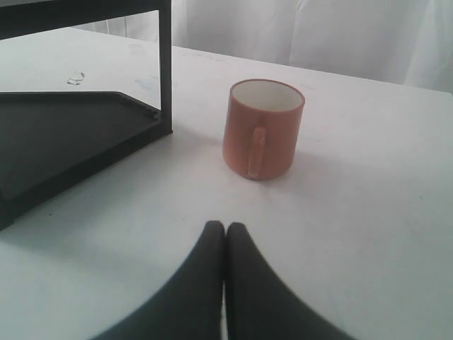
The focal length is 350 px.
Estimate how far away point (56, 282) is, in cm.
27.6
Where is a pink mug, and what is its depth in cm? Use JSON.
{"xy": [265, 108], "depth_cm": 35.9}
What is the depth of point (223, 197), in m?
0.373
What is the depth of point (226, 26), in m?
0.765
